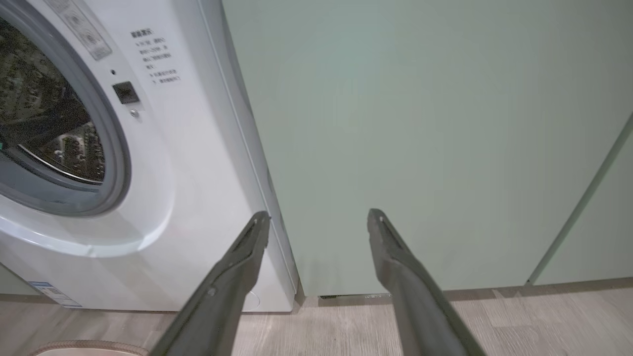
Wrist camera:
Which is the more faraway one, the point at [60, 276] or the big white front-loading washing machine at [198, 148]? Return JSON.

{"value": "point at [60, 276]"}

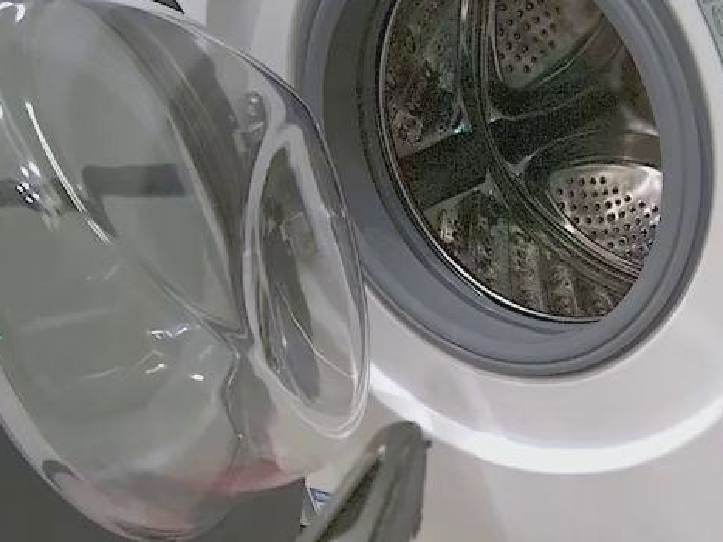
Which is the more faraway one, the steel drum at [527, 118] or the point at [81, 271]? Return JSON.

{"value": "steel drum at [527, 118]"}

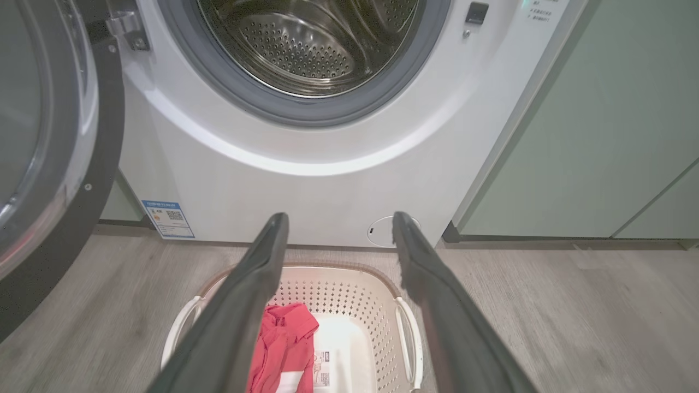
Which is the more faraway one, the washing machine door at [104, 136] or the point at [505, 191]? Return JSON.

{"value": "point at [505, 191]"}

